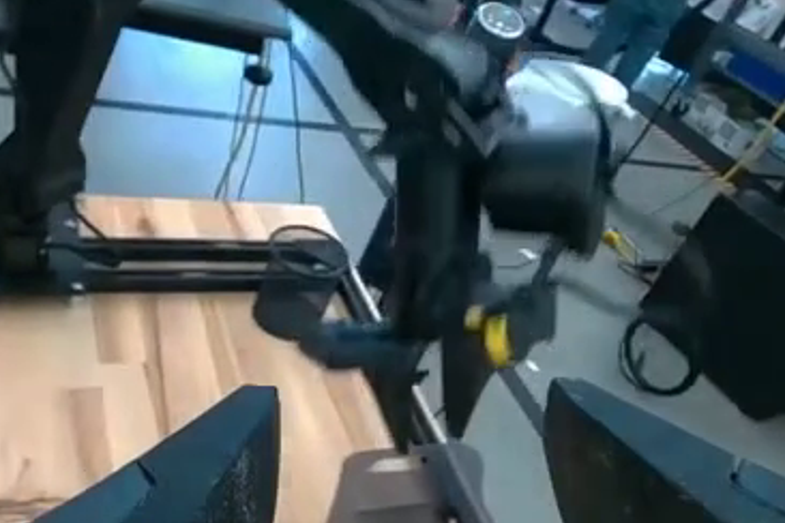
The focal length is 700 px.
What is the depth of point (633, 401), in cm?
234.0
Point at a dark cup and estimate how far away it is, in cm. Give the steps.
Pixel: (305, 271)
Opposite edges: (267, 276), (336, 292)
Size in the image = sqrt((336 - 267)^2 + (292 - 276)^2) = 71 px
Physical size ≈ 8.0 cm
Depth = focal length * physical size / size in the image = 700 * 8.0 / 71 = 78.9 cm
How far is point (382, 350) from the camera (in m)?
0.455
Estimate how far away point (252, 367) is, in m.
0.738
